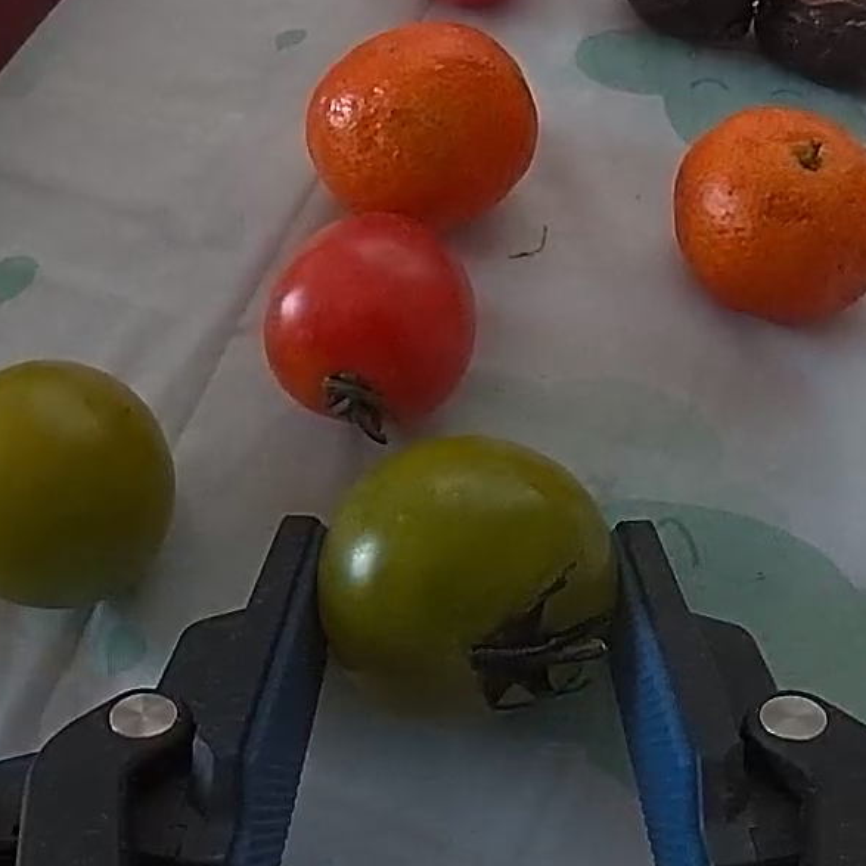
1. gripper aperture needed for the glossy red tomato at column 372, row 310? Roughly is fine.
3cm
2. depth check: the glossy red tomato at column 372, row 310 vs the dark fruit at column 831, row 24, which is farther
the dark fruit
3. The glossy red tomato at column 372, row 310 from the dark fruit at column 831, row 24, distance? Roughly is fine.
12cm
